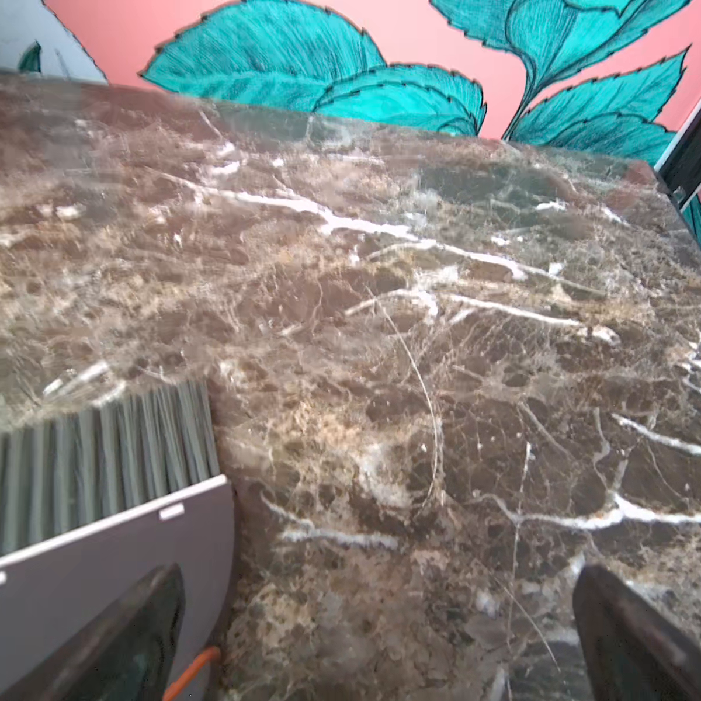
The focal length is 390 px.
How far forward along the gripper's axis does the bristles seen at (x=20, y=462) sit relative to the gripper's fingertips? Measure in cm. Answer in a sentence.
The fingertips would come level with the bristles seen at (x=20, y=462) after a forward move of 7.1cm.
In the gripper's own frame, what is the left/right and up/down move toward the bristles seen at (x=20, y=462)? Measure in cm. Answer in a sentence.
It's 14.8cm to the left and 2.1cm down in the gripper's frame.
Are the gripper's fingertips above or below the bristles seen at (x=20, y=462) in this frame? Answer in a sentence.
The gripper's fingertips appear below the bristles seen at (x=20, y=462) in the frame.
